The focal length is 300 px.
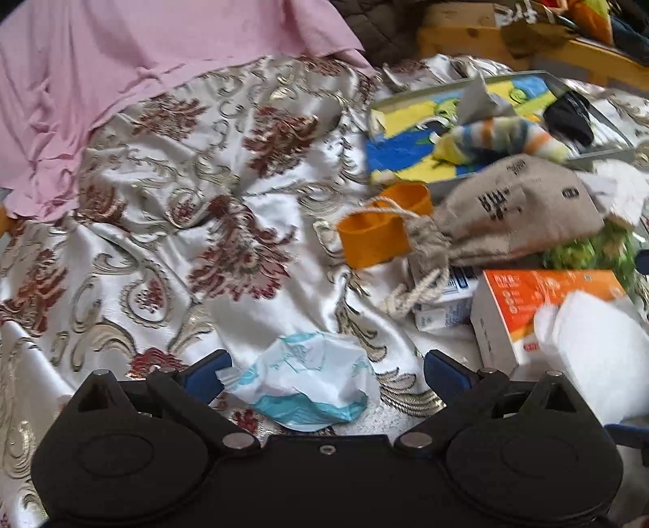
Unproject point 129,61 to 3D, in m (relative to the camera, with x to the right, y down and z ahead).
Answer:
(-0.568, -0.626, 0.552)

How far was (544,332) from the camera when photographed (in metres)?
0.121

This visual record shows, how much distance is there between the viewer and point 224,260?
276mm

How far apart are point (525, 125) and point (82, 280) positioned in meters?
0.496

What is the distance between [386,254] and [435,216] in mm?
61

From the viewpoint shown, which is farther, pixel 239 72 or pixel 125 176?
pixel 239 72

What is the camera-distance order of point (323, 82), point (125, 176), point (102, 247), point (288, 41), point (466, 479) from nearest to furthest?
point (466, 479)
point (102, 247)
point (125, 176)
point (323, 82)
point (288, 41)

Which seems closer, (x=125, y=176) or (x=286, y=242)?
(x=286, y=242)

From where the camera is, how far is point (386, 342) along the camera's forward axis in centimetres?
19.1

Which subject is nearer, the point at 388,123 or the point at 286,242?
the point at 286,242

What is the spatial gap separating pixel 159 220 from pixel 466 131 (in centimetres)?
40.5

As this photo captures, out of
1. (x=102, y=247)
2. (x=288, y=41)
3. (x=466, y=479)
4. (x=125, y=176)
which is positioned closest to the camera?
(x=466, y=479)

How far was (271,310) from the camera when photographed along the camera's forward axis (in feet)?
0.709

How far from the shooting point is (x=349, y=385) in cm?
14.4

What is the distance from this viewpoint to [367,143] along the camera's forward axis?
37.0 cm

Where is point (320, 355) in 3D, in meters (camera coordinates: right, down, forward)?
(-0.004, 0.038, 0.150)

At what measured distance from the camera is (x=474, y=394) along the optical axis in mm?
80

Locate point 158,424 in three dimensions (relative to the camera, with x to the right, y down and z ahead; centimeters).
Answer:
(-4.1, 3.5, 5.9)

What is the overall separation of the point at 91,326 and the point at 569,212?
36.2 centimetres

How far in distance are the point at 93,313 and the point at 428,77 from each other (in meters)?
0.673

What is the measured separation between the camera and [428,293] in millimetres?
199

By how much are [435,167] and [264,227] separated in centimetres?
22.6

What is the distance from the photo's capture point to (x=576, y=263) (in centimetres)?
17.5
